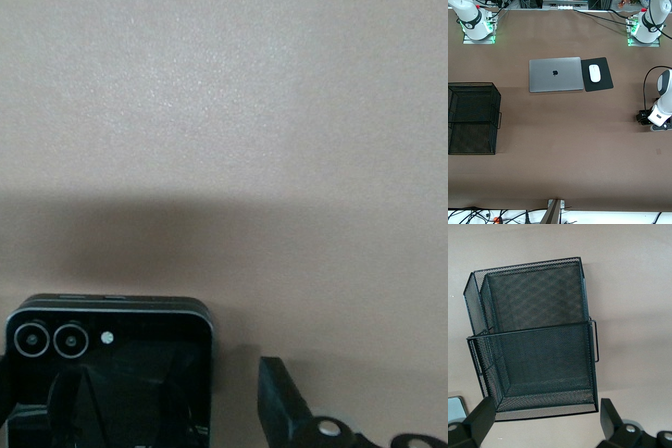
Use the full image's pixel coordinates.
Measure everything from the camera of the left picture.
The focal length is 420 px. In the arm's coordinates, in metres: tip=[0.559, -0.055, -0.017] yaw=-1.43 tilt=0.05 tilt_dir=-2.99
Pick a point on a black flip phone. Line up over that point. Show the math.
Black flip phone: pixel (110, 370)
Spot straight below the gripper: (135, 366)
Error right in the image ≈ -0.008 m
Error up in the image ≈ 0.010 m
Image right, in the arm's axes = (cos(yaw), sin(yaw)) = (cos(-1.43), sin(-1.43)) = (0.140, -0.990)
Image up, in the arm's axes = (-sin(yaw), cos(yaw)) = (0.990, 0.140)
Move = error right * image right + error up * image up = -0.008 * (0.140, -0.990) + 0.010 * (0.990, 0.140) = (0.009, 0.009) m
Target = tip + move = (0.559, -0.055) + (0.009, 0.009) = (0.568, -0.046) m
Distance to move = sqrt(0.009^2 + 0.009^2) = 0.013 m
Lined up already (within 0.02 m)? 0.013 < 0.02, so yes
